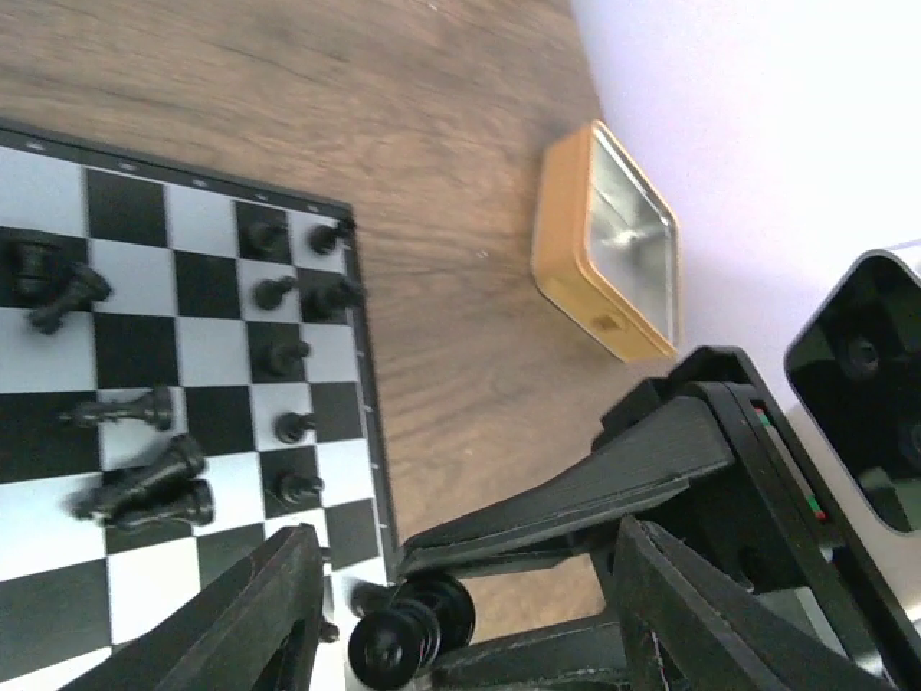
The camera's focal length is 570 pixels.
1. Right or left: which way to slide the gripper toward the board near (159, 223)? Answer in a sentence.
With respect to the fingers, the board is located on the left.
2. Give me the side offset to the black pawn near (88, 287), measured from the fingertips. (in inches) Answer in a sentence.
The arm's lateral step to align the jaws with the black pawn near (88, 287) is 5.7 inches left.
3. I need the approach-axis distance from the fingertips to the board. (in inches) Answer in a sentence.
Moving straight along its axis, the tool tip reaches the level of the board after 7.1 inches.
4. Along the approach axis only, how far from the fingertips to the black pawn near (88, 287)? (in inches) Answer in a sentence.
Counting only the direction the gripper points, the black pawn near (88, 287) is ahead of the jaw tips by 5.1 inches.
